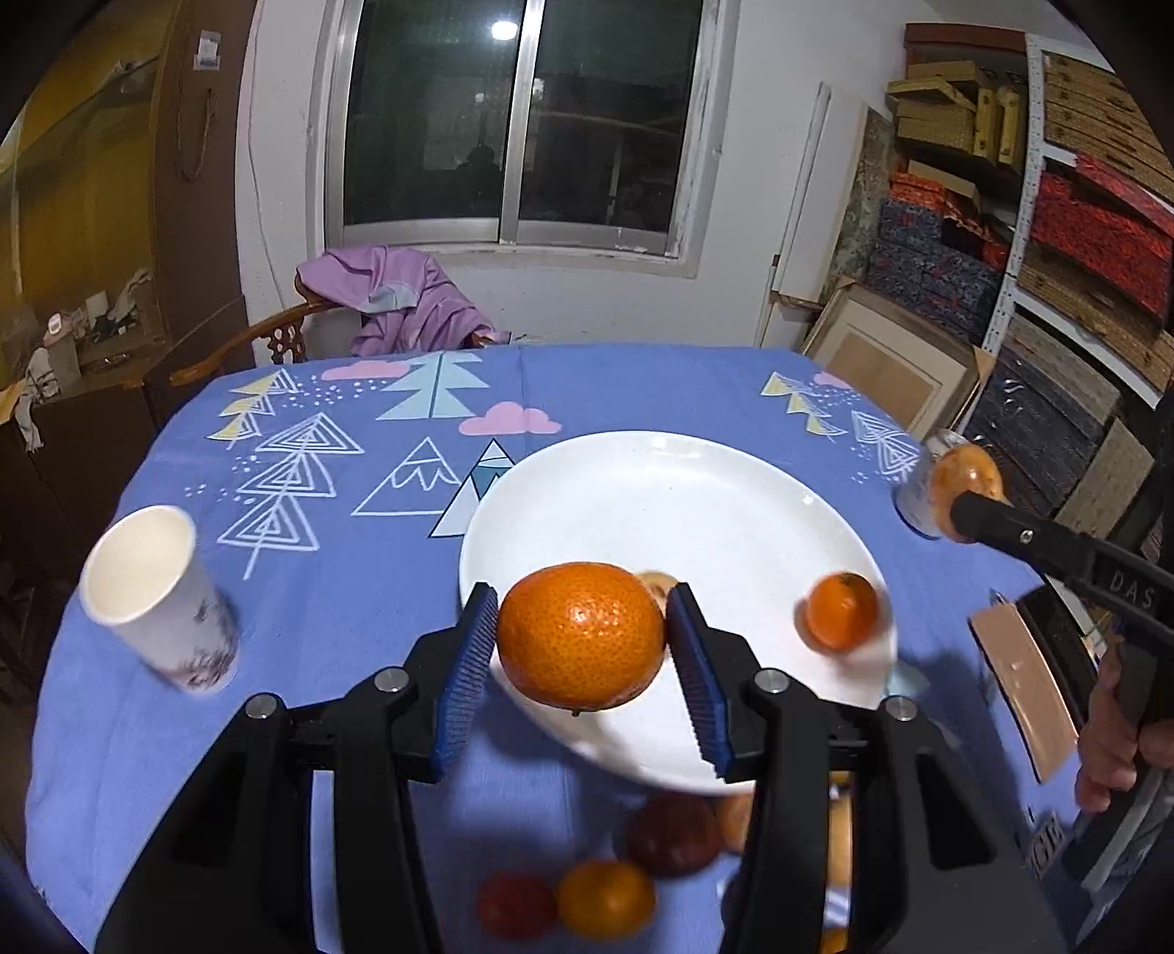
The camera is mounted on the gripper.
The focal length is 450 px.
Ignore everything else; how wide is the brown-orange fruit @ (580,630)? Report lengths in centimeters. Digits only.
4.2
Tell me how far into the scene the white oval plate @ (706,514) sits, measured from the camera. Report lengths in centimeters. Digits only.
31.1
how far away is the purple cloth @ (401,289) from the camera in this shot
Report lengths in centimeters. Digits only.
84.5
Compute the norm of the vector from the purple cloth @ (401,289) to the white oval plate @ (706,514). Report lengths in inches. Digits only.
32.8
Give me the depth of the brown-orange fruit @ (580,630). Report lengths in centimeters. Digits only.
10.1
